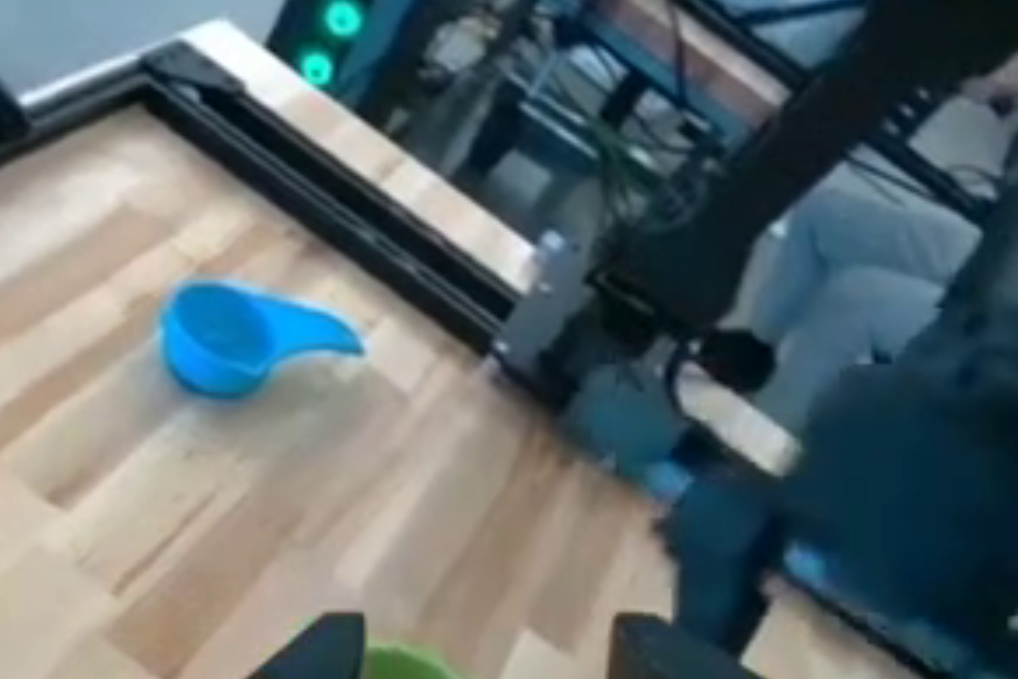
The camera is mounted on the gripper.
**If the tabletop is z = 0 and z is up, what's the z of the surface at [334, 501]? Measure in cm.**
0.0 cm

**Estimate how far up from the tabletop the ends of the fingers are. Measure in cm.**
34.8 cm

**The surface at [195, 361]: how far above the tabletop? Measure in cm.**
2.0 cm

